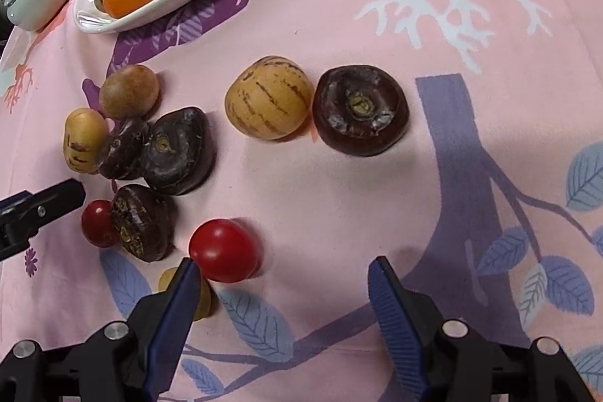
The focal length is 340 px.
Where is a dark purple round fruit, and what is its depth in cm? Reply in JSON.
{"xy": [359, 106], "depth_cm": 14.1}
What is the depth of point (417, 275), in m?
0.131
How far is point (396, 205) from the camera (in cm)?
14.2
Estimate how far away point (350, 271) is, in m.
0.143
